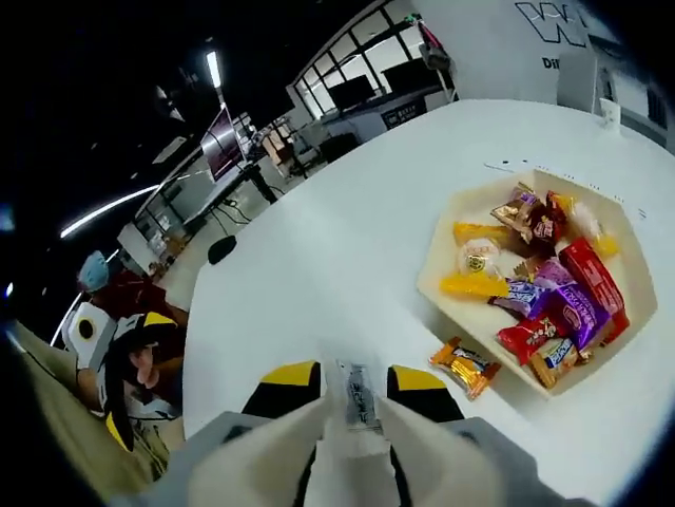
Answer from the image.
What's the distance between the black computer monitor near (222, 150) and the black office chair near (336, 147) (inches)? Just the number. 75.2
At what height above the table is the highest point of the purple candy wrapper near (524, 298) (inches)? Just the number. 1.1
